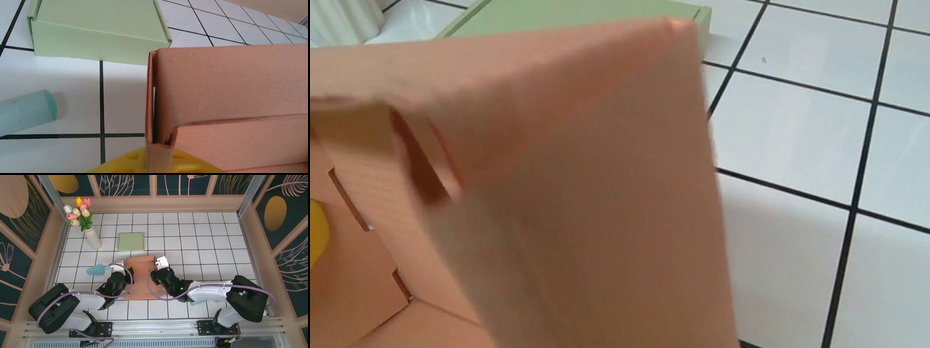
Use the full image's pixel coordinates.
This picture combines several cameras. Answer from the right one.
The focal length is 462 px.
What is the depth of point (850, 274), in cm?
23.2
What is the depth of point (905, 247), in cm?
24.0
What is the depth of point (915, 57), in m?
0.34
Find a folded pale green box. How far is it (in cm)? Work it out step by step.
Position in the image: (575, 8)
Opposite edges: (473, 4), (710, 20)
Size in pixels = √((710 − 473)² + (20 − 4)²) = 238 px
Physical size ≈ 16.2 cm
Depth = focal length × physical size ÷ size in pixels = 462 × 16.2 ÷ 238 = 31.4 cm
